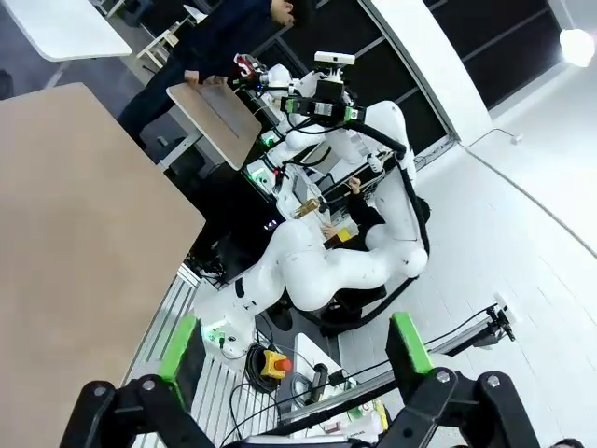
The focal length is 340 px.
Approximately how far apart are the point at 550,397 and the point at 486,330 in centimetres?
182.1

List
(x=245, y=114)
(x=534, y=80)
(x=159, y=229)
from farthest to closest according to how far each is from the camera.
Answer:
(x=534, y=80) > (x=245, y=114) > (x=159, y=229)

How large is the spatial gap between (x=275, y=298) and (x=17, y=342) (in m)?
0.626

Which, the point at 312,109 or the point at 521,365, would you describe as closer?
the point at 312,109

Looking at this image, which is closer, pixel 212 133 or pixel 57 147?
pixel 57 147

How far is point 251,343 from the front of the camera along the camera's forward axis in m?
0.948

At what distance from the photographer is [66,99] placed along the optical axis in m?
0.706

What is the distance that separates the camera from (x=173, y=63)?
1709 mm

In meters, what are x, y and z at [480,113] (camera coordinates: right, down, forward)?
(2.473, -1.588, 3.861)

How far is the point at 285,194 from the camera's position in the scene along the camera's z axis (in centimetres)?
216.2

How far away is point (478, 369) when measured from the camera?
2.025 m

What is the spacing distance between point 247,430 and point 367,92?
4.234 m

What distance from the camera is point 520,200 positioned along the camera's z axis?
8.945 feet

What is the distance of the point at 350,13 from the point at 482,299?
3592 millimetres

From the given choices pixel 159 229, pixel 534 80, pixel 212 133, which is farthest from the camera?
pixel 534 80

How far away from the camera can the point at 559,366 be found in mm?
1566

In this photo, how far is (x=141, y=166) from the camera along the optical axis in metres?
0.861

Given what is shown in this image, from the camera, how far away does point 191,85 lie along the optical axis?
1.821 m

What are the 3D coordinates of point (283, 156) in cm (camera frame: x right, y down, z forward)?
(-7.1, -43.1, 189.0)

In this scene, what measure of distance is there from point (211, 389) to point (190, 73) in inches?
65.37

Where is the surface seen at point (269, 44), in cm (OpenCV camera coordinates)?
(-33.6, -239.1, 384.9)

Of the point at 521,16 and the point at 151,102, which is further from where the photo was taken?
the point at 521,16

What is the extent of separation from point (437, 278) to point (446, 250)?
1.079ft
